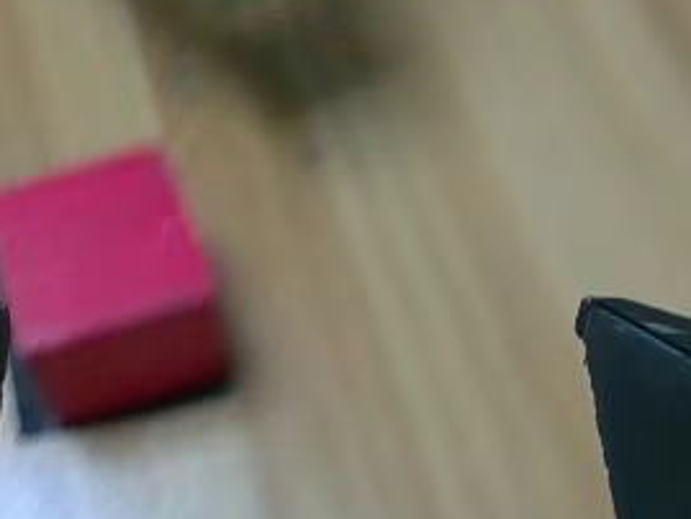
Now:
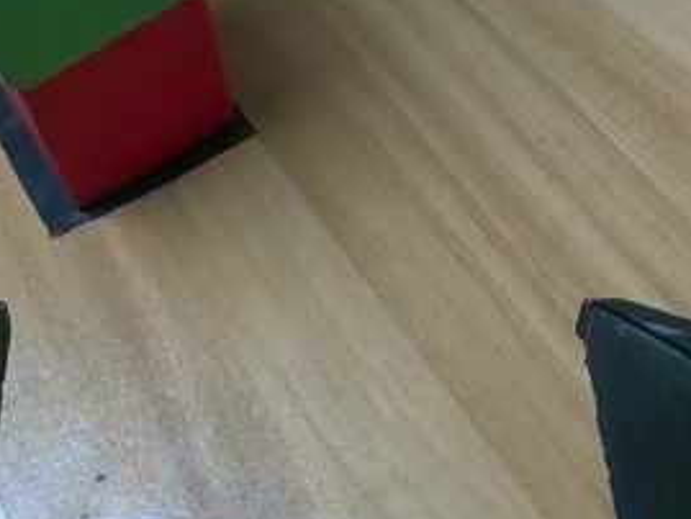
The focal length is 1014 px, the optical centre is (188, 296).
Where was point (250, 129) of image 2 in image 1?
[223, 385]
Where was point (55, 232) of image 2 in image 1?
[19, 429]
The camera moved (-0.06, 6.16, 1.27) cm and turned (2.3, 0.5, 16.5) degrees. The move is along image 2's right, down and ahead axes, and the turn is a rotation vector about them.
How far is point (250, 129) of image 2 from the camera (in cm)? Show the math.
Same point in image 1: (223, 385)
Lens distortion: small
Without the rotation = (223, 385) rotated by (-2.3, -0.5, -16.5) degrees = (244, 413)
Parallax in y = 413 - 129 = 284 px
Pixels from centre = 413 - 296 = 117 px
Depth = (focal length × move down - pixels from centre × move ahead) / parallax = (1014 × 6.16 - 117 × 1.27) / 284 = (6246.24 - 148.59) / 284 = 6097.65 / 284 = 21.5 cm
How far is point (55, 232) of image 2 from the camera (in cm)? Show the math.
Same point in image 1: (19, 429)
Lens distortion: small
Without the rotation = (19, 429) rotated by (-2.3, -0.5, -16.5) degrees = (60, 515)
Parallax in y = 515 - 232 = 283 px
Pixels from centre = 515 - 296 = 219 px
Depth = (focal length × move down - pixels from centre × move ahead) / parallax = (1014 × 6.16 - 219 × 1.27) / 283 = (6246.24 - 278.13) / 283 = 5968.11 / 283 = 21.1 cm
